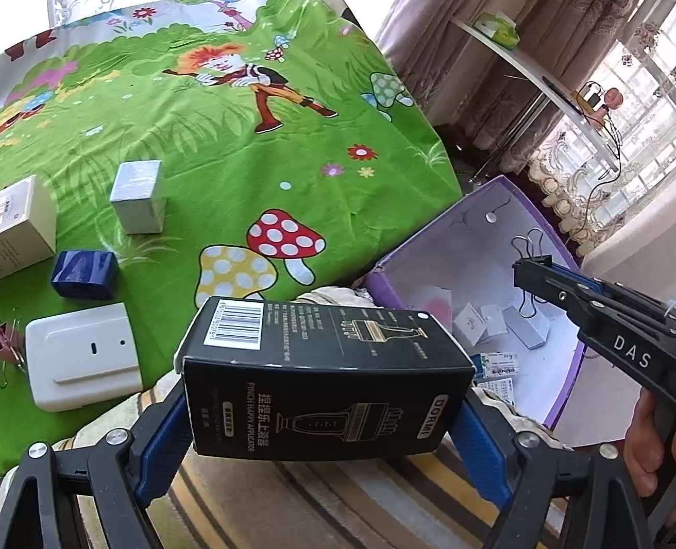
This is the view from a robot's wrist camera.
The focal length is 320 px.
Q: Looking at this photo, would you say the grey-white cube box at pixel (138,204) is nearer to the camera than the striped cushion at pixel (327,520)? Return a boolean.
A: false
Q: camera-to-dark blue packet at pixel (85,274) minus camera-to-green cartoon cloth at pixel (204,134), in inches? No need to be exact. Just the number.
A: -5
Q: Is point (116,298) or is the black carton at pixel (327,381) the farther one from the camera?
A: point (116,298)
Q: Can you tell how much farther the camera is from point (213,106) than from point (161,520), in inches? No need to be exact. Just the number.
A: 9
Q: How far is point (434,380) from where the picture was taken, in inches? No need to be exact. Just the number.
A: 3
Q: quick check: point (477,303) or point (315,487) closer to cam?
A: point (315,487)
